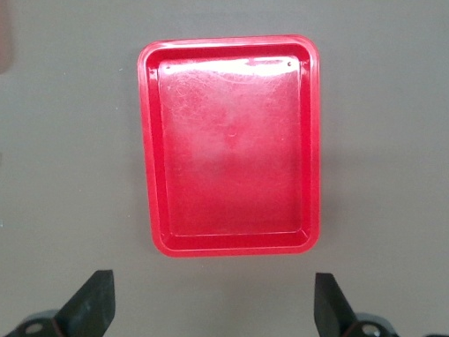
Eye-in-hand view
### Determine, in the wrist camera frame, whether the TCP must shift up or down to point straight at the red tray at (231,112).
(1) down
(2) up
(2) up

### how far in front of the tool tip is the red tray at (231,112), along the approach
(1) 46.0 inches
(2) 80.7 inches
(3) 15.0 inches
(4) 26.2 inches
(3) 15.0 inches

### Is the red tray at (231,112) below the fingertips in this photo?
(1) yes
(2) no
(2) no

